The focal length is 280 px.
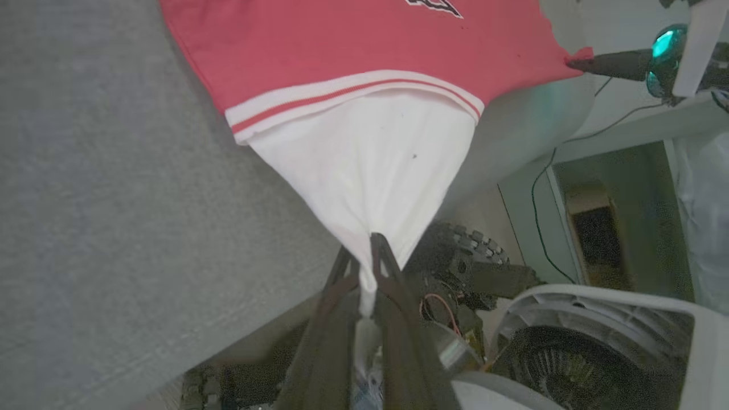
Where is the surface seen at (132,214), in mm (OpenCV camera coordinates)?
(-109, -1, 128)

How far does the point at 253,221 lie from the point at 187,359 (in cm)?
8.2

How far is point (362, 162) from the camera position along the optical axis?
0.130m

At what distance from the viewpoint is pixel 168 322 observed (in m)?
0.139

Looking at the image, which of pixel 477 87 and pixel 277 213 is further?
pixel 477 87

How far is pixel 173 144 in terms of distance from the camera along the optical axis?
0.446ft

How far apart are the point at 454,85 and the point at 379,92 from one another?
0.065 m

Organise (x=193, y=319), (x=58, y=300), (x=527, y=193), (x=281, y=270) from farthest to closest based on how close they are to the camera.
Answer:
(x=527, y=193)
(x=281, y=270)
(x=193, y=319)
(x=58, y=300)

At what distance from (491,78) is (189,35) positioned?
213 millimetres

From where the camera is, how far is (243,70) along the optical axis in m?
0.142

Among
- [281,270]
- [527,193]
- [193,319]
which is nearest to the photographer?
[193,319]

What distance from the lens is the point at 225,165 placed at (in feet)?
0.491

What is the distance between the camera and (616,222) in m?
0.731

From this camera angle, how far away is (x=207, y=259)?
148 millimetres

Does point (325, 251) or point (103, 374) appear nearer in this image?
point (103, 374)

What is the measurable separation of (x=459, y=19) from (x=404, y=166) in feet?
0.629

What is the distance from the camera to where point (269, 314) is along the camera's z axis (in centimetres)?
17.2

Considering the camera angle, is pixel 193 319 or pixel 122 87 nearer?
pixel 122 87

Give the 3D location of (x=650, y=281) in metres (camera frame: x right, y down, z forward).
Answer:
(0.839, 0.189, 0.775)

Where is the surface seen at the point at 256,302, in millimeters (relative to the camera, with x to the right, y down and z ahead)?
(-64, 51, 166)

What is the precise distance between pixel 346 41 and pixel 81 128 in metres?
0.144

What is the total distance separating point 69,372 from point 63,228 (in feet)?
0.215

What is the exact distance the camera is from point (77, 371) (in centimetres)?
11.8
